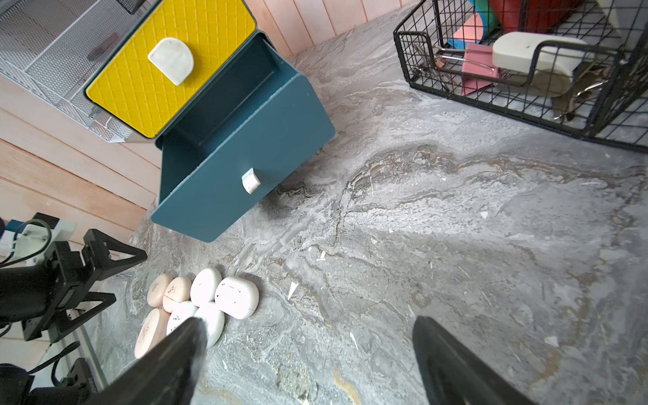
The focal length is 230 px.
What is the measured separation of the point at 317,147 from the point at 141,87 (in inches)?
8.04

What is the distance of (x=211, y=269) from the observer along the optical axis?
0.332 m

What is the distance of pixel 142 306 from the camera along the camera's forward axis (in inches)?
16.57

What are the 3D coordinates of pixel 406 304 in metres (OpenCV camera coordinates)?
(0.082, 0.084, 0.192)

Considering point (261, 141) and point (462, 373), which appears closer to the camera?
point (462, 373)

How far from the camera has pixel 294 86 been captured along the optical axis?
0.183 metres

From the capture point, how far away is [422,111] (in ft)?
0.906

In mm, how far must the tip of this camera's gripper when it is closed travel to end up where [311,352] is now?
149

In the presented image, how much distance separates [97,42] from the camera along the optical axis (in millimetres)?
520

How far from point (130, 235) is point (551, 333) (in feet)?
2.721

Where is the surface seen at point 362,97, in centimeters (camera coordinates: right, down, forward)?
(8.0, -14.9, 35.2)

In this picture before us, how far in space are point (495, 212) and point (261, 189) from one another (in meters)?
0.212

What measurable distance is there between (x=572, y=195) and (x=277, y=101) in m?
0.234

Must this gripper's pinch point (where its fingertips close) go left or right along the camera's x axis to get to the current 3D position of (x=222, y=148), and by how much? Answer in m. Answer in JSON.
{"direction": "left", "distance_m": 0.076}

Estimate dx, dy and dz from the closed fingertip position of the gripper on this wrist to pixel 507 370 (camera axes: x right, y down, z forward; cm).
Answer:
(12.6, 5.2, 5.0)

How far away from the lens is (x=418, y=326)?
0.092 metres

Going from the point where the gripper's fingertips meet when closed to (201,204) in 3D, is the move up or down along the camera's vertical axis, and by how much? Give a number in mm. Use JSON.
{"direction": "up", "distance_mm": 47}

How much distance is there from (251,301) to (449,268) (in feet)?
0.676

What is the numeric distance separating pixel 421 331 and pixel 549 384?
120 mm

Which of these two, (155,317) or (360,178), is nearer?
(360,178)

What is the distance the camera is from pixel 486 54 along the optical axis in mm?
234

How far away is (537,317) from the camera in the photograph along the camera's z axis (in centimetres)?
14.9

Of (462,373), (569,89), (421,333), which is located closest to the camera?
(462,373)

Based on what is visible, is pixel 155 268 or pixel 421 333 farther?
pixel 155 268

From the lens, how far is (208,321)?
0.914 feet

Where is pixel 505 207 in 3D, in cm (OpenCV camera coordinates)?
(16.1, 0.6, 18.6)

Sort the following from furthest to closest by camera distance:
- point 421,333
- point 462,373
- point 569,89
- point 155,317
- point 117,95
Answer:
point 155,317, point 117,95, point 569,89, point 421,333, point 462,373
